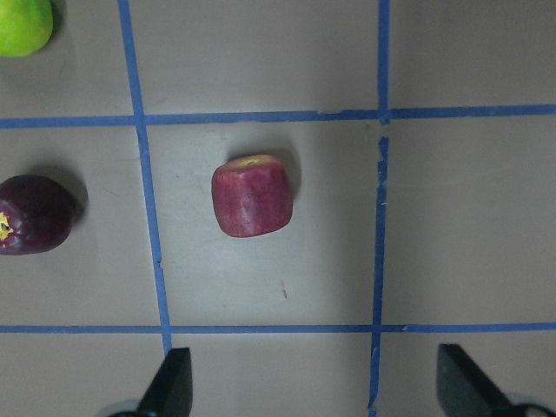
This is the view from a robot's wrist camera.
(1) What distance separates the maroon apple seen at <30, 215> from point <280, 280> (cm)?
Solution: I'd say 24.8 cm.
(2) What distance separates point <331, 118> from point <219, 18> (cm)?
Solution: I'd say 13.8 cm.
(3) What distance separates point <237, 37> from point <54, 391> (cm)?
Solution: I'd say 46.5 cm.
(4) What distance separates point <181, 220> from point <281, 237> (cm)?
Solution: I'd say 10.8 cm.
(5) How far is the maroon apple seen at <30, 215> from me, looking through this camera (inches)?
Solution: Roughly 14.1 in from the viewpoint.
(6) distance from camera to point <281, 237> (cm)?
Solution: It's 42.8 cm away.
